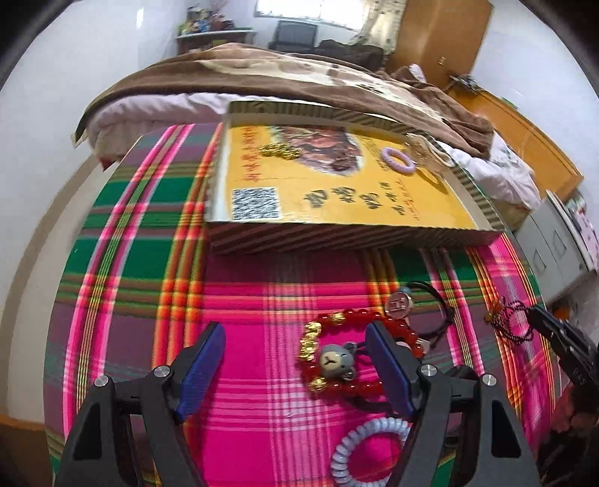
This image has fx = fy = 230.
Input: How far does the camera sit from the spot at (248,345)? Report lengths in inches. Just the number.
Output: 4.9
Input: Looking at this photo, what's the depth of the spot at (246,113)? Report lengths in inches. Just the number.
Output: 10.2
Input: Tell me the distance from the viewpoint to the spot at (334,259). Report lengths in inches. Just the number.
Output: 6.7
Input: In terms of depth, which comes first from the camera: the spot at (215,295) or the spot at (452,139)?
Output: spot at (215,295)
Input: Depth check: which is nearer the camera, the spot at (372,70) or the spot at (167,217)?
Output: spot at (167,217)
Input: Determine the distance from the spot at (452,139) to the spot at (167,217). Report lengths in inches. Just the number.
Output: 38.3
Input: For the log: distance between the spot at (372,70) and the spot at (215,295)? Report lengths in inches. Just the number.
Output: 95.2
